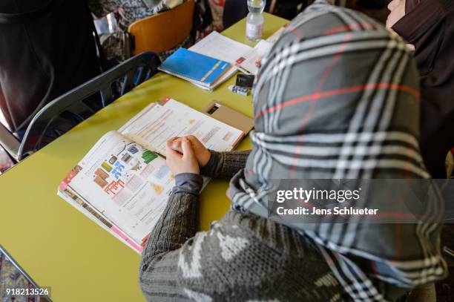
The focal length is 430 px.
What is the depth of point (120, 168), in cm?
91.3
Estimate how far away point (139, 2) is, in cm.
132.6
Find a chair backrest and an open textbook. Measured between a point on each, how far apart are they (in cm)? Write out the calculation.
Chair backrest: pixel (86, 92), depth ≈ 99.1 cm
Open textbook: pixel (139, 168), depth ≈ 91.6 cm
Difference in the image plane ≈ 22.2 cm
Depth difference = 99.1 − 91.6 = 7.5 cm
Distance = √(difference in the image plane² + depth difference²) = √(22.2² + 7.5²) = 23.4 cm
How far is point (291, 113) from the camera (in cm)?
58.3
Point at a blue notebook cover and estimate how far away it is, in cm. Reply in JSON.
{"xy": [194, 67], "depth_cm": 117.7}
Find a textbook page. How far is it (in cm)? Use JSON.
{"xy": [179, 125], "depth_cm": 102.6}
